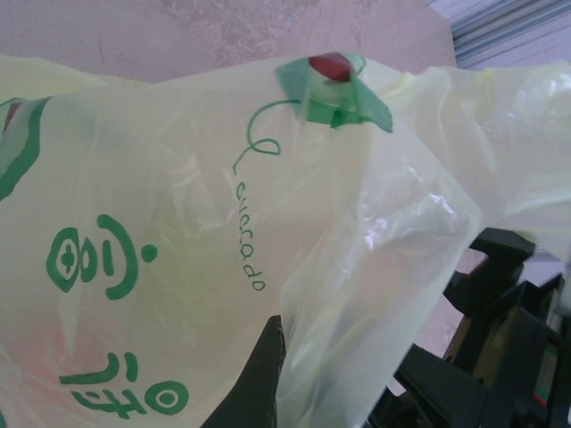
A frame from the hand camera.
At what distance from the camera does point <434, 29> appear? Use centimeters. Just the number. 65.8
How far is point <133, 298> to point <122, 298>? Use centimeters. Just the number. 0.6
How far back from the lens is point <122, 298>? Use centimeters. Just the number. 22.1
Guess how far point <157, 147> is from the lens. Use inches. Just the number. 9.3
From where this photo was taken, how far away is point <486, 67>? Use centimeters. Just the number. 71.0
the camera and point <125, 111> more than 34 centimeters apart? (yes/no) No.
